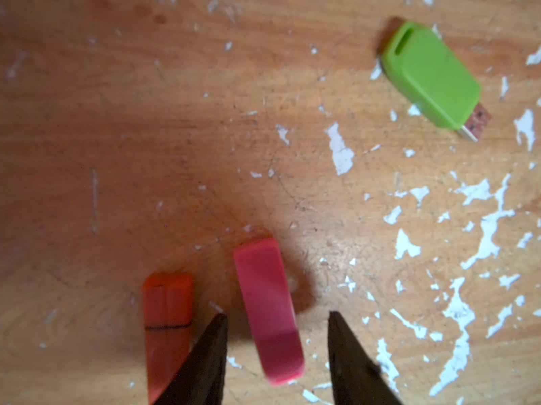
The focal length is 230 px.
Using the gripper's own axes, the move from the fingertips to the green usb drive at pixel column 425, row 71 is 5.6 cm right, 8.9 cm up and 3.4 cm forward.
